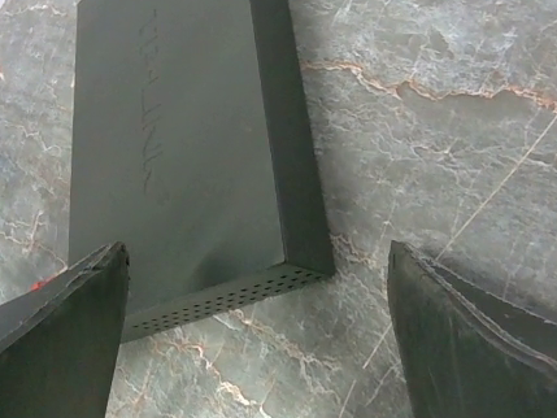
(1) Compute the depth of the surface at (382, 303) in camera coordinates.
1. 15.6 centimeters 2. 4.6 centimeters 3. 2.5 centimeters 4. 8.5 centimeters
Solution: 1
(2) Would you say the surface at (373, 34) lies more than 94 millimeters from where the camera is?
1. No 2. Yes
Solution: 2
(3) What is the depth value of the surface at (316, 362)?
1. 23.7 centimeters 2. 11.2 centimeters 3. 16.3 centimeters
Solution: 3
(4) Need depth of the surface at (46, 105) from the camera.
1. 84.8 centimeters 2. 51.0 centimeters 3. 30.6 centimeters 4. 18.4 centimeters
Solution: 3
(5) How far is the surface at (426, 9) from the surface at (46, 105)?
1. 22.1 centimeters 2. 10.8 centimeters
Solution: 1
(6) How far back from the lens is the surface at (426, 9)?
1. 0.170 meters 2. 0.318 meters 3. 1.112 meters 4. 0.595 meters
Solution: 1
